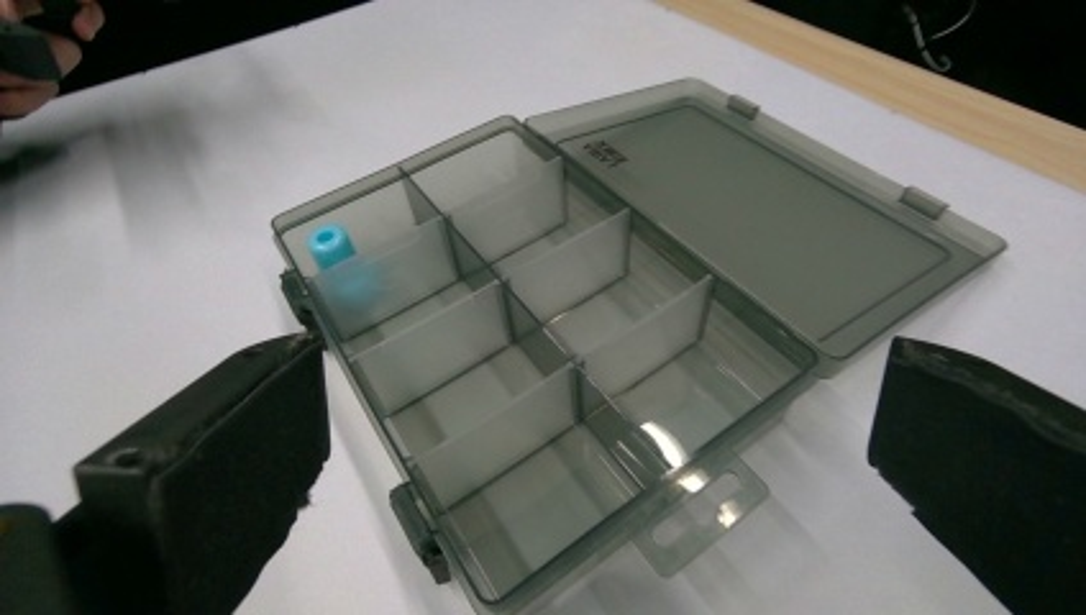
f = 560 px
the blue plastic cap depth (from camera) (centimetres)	24.1
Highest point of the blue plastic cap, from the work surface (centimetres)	3.9
